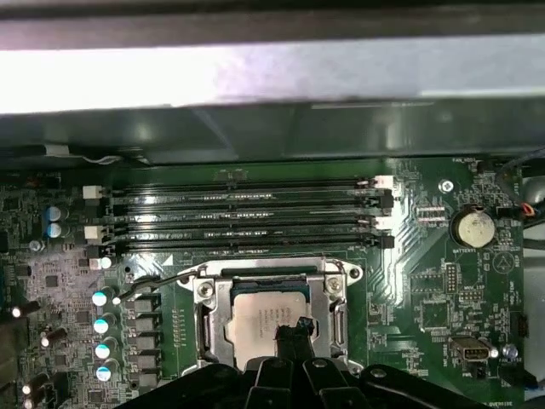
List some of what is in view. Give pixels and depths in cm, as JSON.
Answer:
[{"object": "motherboard", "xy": [426, 290], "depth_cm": 19.0}, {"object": "cpu", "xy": [256, 319], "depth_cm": 18.2}]

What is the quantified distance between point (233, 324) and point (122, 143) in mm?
108

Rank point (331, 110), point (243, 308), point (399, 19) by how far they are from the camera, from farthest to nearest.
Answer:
1. point (243, 308)
2. point (331, 110)
3. point (399, 19)

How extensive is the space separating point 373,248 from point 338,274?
25 millimetres

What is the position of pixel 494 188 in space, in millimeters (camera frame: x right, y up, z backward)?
(126, 11, -188)

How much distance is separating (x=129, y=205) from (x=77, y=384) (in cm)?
10.8

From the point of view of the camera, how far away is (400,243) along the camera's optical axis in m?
0.189

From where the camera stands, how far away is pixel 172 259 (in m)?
0.189

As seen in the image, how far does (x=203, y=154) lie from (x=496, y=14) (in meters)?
0.140

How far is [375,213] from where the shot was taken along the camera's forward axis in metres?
0.180

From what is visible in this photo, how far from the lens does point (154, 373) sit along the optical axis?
18.6 centimetres

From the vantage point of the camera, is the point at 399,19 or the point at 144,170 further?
the point at 144,170

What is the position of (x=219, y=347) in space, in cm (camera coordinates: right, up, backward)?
(-2.9, -7.5, -18.4)

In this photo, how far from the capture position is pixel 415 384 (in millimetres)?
102

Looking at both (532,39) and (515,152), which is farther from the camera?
(515,152)

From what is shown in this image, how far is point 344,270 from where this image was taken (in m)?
0.185

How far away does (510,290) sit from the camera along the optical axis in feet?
0.625

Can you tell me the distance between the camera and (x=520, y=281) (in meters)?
0.190
